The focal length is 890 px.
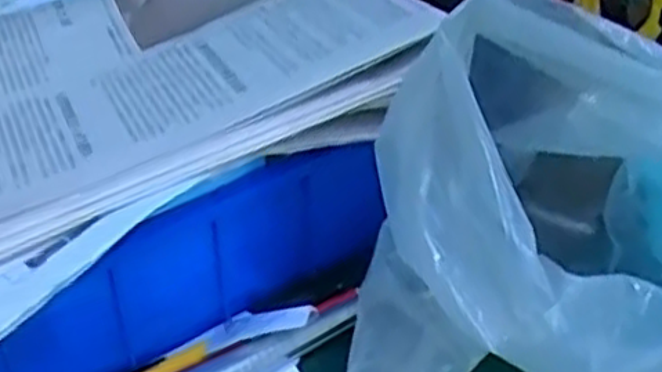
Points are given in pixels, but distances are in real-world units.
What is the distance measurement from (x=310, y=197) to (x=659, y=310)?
176 millimetres

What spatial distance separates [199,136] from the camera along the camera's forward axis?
1.262 ft

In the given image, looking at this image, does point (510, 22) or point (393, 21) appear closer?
point (510, 22)

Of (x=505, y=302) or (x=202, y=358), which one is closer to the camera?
(x=505, y=302)

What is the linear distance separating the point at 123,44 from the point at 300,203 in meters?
0.137

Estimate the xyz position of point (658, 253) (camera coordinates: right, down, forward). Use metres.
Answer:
(0.146, 0.031, 0.412)

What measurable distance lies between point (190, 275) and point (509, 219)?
181 millimetres

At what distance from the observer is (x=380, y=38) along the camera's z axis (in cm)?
40.8

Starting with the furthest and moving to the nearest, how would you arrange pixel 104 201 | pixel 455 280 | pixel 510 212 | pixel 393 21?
pixel 393 21
pixel 104 201
pixel 455 280
pixel 510 212

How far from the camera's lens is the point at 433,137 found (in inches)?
13.13

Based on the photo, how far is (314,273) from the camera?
0.473m

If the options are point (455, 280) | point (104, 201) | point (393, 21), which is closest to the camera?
point (455, 280)

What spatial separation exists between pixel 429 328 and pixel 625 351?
0.342 ft

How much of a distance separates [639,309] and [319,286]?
19.3 cm

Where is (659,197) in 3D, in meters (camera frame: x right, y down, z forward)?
(0.143, 0.005, 0.403)

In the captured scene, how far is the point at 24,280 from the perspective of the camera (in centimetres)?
34.5

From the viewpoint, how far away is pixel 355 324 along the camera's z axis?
441 mm

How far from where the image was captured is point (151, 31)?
491mm

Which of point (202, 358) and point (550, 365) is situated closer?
point (550, 365)

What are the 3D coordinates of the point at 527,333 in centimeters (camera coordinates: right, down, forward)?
(6.4, 4.9, 29.8)

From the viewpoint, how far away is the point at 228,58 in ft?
1.388

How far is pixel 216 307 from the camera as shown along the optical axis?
44.8 cm

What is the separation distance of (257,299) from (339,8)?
15.2 cm
